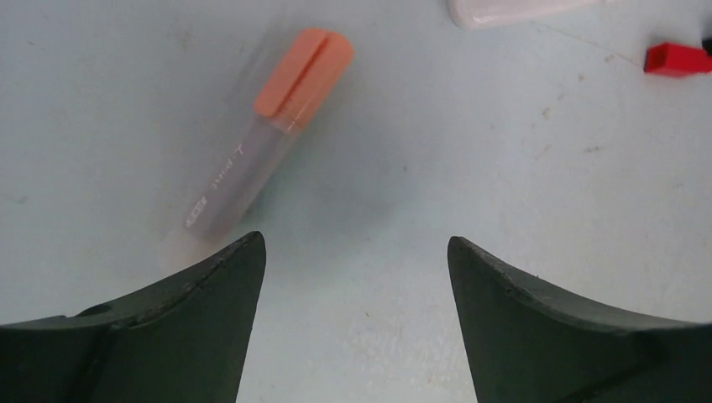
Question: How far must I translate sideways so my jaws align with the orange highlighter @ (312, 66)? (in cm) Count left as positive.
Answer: 1.7

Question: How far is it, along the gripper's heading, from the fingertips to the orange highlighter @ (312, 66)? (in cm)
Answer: 5.6

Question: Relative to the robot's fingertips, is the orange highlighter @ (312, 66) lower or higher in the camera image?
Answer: higher

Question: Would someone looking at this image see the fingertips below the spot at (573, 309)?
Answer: no

